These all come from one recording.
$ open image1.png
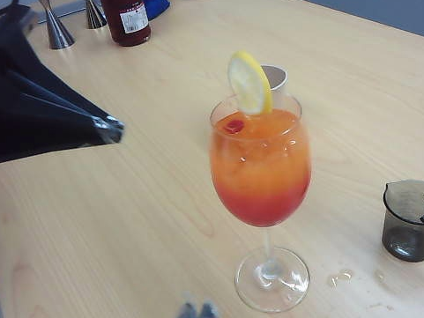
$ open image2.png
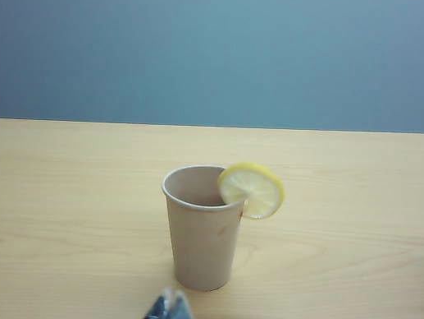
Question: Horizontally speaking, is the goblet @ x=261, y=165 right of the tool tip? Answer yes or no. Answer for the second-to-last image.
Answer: Yes

